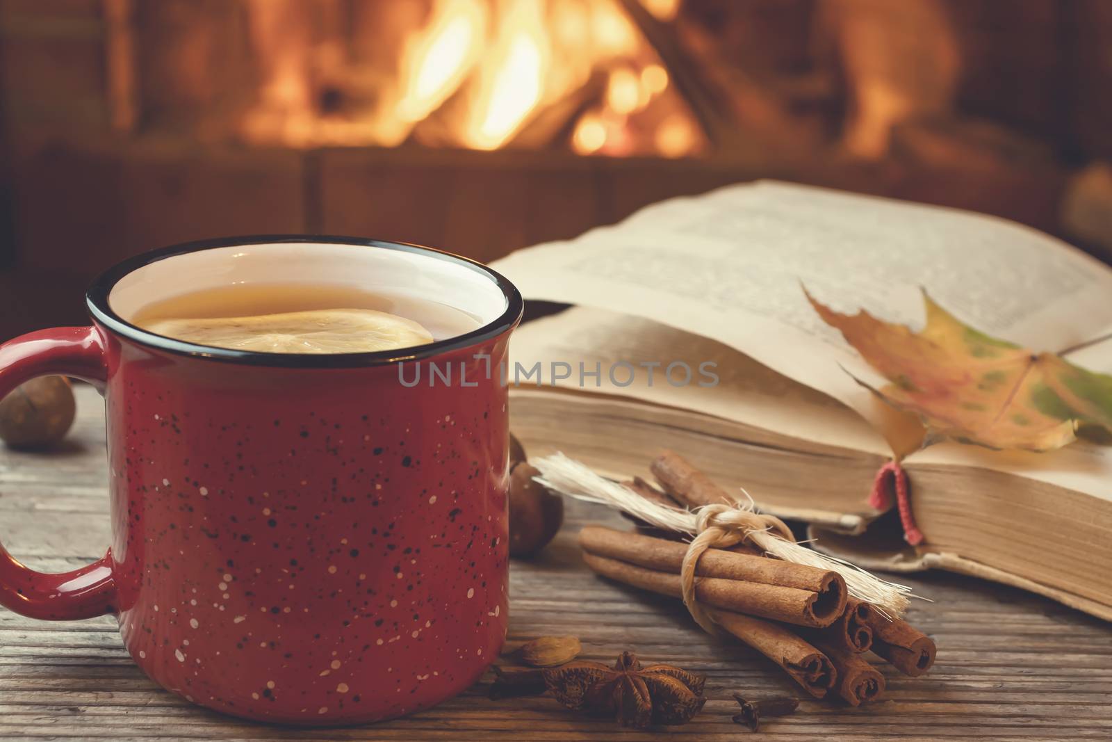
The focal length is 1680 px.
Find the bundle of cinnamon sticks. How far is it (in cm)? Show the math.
Pixel: (763, 595)
Endpoints: (586, 528), (913, 675)
Apparent span = √((913 − 586)² + (675 − 528)²) = 359 px
Actual span ≈ 7.5 cm
Depth = focal length × actual span / apparent span = 1680 × 7.5 / 359 = 35.1 cm
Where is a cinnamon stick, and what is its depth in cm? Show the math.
Pixel: (737, 571)
Endpoints: (579, 533), (844, 606)
Apparent span = √((844 − 579)² + (606 − 533)²) = 275 px
Actual span ≈ 5.8 cm
Depth = focal length × actual span / apparent span = 1680 × 5.8 / 275 = 35.4 cm
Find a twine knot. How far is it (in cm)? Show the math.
Pixel: (721, 537)
Endpoints: (684, 604), (746, 510)
Apparent span = √((746 − 684)² + (604 − 510)²) = 113 px
Actual span ≈ 2.5 cm
Depth = focal length × actual span / apparent span = 1680 × 2.5 / 113 = 37.2 cm
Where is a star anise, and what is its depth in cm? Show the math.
Pixel: (628, 691)
Endpoints: (545, 681), (705, 699)
Apparent span = √((705 − 545)² + (699 − 681)²) = 161 px
Actual span ≈ 3.2 cm
Depth = focal length × actual span / apparent span = 1680 × 3.2 / 161 = 33.4 cm
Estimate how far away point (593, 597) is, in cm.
39.0
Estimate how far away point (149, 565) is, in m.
0.326
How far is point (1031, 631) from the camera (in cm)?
37.7
